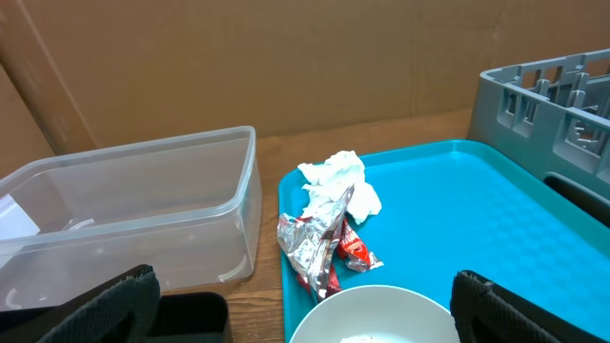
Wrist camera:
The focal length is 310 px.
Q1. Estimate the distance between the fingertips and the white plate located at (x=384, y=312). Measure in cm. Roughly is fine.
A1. 16 cm.

